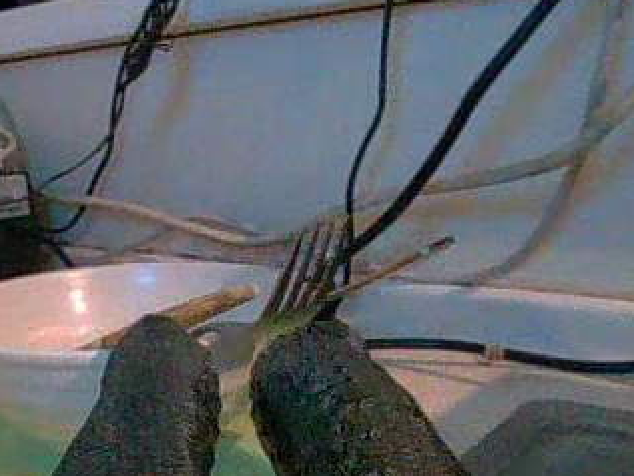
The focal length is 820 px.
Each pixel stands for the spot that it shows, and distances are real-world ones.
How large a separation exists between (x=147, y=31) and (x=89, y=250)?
0.195 m

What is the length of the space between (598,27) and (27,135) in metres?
0.460

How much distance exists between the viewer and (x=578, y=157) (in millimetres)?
412

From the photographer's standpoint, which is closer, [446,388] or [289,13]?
[446,388]

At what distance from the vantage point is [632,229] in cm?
41.6

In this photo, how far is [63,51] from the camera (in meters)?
0.629

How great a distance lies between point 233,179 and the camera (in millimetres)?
542

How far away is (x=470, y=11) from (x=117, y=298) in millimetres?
235

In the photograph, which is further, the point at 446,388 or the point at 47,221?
the point at 47,221

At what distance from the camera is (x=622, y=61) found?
1.320ft

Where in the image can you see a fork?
[301, 272]

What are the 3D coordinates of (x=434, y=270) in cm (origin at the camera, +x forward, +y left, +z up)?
(47.3, -6.4, -1.9)

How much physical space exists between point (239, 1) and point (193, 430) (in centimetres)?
46.8

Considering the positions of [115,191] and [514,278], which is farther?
[115,191]

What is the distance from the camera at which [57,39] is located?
615 millimetres

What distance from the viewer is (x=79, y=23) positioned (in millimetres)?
596

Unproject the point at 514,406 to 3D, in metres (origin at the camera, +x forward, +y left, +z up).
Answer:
(0.391, -0.090, -0.079)

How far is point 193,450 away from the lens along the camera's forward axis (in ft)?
0.243
